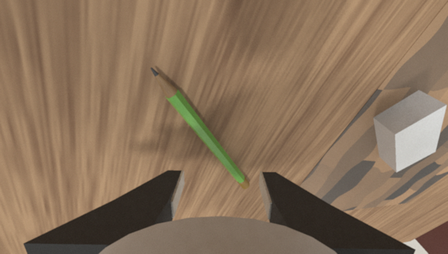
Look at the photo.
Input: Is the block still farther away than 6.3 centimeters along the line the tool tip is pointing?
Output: no
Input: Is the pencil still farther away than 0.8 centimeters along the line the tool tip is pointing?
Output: yes
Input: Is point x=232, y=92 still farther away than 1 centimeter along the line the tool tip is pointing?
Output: yes
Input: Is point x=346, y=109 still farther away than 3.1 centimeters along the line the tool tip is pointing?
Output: yes
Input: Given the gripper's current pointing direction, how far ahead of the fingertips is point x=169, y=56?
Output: 0.8 centimeters
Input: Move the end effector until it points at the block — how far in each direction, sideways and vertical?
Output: 13.3 centimeters to the right, then 0.7 centimeters up
